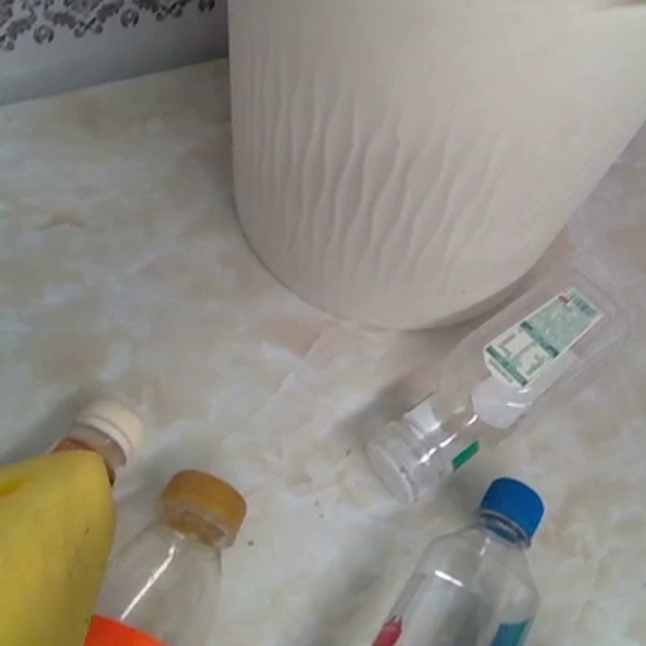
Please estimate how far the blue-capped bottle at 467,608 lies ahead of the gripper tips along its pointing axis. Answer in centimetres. 16.7 centimetres.
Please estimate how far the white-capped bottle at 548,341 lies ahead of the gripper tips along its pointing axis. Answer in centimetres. 26.5 centimetres.
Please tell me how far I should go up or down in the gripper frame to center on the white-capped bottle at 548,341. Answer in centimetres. Down 16.2 centimetres.
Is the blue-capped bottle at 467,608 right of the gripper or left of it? Right.
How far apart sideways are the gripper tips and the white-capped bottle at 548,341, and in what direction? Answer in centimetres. Right 8.2 centimetres.
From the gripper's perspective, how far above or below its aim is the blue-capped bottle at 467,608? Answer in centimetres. Down 25.1 centimetres.
